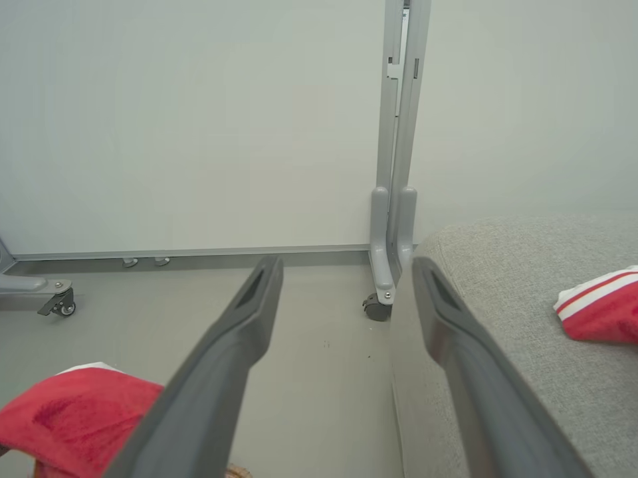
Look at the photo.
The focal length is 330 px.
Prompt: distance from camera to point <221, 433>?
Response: Roughly 6.7cm.

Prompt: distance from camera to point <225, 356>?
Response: Roughly 7.5cm.

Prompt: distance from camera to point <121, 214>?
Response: Roughly 78.5cm.

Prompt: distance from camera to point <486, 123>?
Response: Roughly 66.2cm.

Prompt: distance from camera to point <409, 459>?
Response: Roughly 35.1cm.

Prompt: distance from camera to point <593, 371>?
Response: Roughly 21.0cm.

